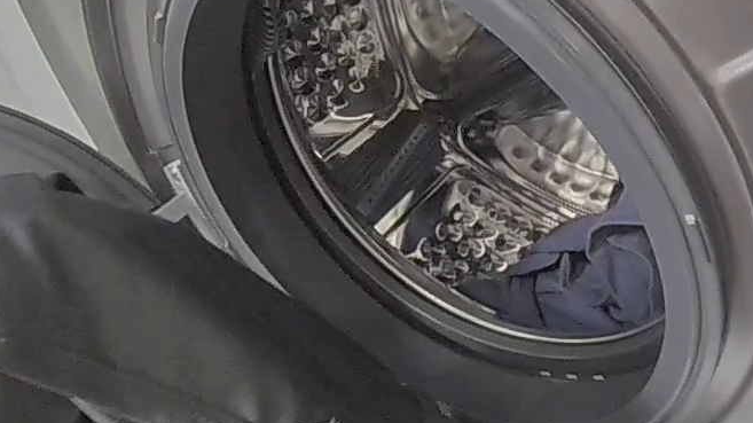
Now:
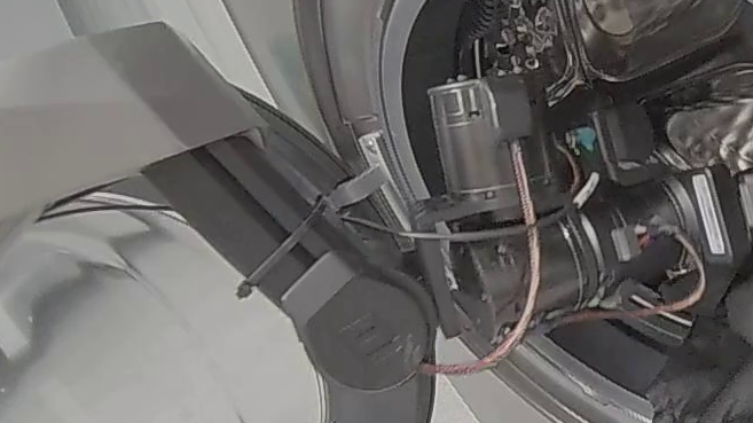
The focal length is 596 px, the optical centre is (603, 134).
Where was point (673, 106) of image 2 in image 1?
[497, 120]
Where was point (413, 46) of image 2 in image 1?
[191, 69]
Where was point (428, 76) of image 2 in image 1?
[220, 98]
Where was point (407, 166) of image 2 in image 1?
[205, 191]
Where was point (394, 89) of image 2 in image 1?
[180, 113]
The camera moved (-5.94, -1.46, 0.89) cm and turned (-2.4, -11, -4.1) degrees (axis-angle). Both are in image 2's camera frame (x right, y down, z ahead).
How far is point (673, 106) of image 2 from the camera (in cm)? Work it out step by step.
In image 1: (497, 120)
Lens distortion: small
With the camera's turn undone = (497, 120) rotated by (2.4, 11, 4.1) degrees = (614, 92)
Shift in x = 614 − 673 = -59 px
Pixels from centre = 614 − 603 = 11 px
Depth = (focal length × move right − pixels from centre × move ahead) / shift = (596 × (-5.94) − 11 × 0.89) / (-59) = (-3540.24 − 9.79) / (-59) = -3550.03 / (-59) = 60.2 cm
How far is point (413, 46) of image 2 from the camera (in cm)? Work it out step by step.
In image 1: (191, 69)
Lens distortion: too large to triangulate
Depth by eye ≈ 30.2 cm
